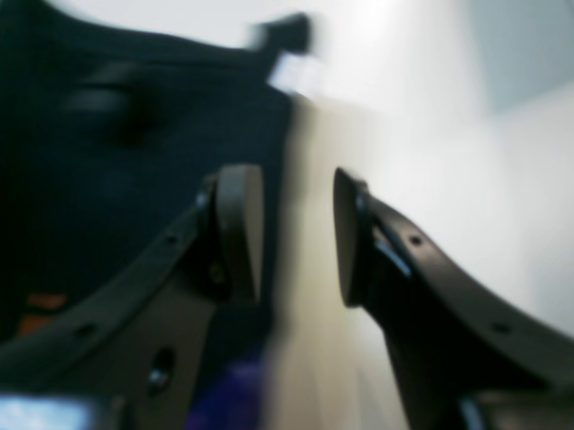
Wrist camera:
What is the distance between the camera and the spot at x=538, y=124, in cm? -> Approx. 25.1 centimeters
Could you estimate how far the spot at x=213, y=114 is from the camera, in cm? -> Approx. 22.8 centimeters
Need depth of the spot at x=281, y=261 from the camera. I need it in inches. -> Approx. 7.9 inches
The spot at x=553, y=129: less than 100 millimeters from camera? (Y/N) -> N
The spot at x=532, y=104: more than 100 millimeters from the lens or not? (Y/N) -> Y
